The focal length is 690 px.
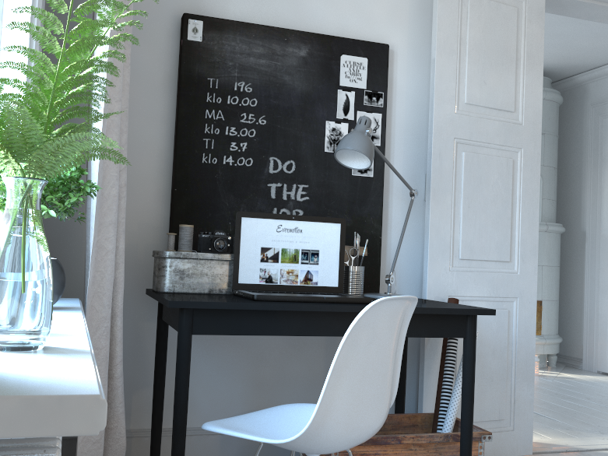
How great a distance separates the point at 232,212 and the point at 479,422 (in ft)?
4.91

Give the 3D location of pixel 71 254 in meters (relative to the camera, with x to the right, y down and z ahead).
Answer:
(-0.93, 0.10, 2.75)

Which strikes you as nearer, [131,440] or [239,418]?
[239,418]

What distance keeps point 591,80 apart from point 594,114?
0.37 metres

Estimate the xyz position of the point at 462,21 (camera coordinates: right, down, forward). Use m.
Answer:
(0.73, -0.96, 3.19)

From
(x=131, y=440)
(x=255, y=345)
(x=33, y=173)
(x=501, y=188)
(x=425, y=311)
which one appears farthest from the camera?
(x=501, y=188)

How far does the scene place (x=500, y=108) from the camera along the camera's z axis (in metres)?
3.28

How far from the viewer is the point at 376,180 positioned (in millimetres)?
3127

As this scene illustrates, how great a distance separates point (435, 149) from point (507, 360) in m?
1.06

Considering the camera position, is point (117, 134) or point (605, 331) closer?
point (117, 134)

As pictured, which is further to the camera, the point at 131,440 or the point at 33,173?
the point at 131,440

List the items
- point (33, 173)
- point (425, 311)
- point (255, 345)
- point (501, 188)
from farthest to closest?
1. point (501, 188)
2. point (255, 345)
3. point (425, 311)
4. point (33, 173)

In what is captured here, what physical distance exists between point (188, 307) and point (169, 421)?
945mm

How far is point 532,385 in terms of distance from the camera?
3348 millimetres

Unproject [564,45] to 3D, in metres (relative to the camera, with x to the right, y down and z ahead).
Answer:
(2.20, -1.55, 5.87)

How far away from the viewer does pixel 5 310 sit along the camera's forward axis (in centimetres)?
98

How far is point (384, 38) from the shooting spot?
322 cm

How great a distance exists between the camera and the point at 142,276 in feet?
9.30

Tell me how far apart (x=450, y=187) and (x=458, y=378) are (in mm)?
851

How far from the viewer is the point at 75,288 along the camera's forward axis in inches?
108

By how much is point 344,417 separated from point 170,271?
3.40 ft

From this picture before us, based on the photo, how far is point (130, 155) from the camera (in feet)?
9.30

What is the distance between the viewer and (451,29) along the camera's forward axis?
315 centimetres
